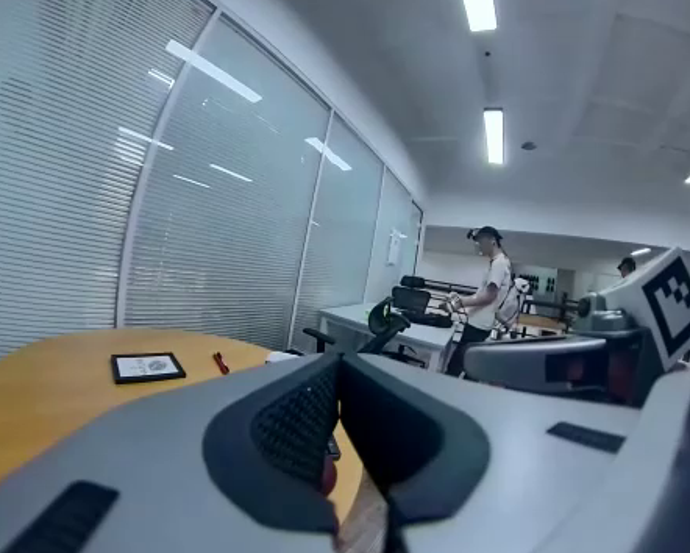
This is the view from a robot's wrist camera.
Operator: The spot at pixel [289, 208] is it farther from camera than the spot at pixel [506, 136]?
[1] No
[2] Yes
Robot: [1] No
Operator: The spot at pixel [263, 258] is it farther from camera than the spot at pixel [145, 83]?
[1] Yes
[2] No
Robot: [1] Yes
Operator: The spot at pixel [199, 138] is it farther from camera than the spot at pixel [492, 61]?
[1] No
[2] Yes
Robot: [1] No
Operator: distance from camera to the spot at pixel [222, 53]?
[1] 0.83 metres
[2] 0.38 metres
Robot: [1] 0.83 metres
Operator: Estimate the real-world distance between the spot at pixel [492, 61] and the spot at pixel [263, 258].
[1] 1.28 metres
[2] 2.61 metres
Robot: [2] 2.61 metres
Operator: Between the spot at pixel [199, 138] and the spot at pixel [506, 136], how far is it?
[1] 3.37 metres
[2] 5.25 metres
Robot: [1] 3.37 metres
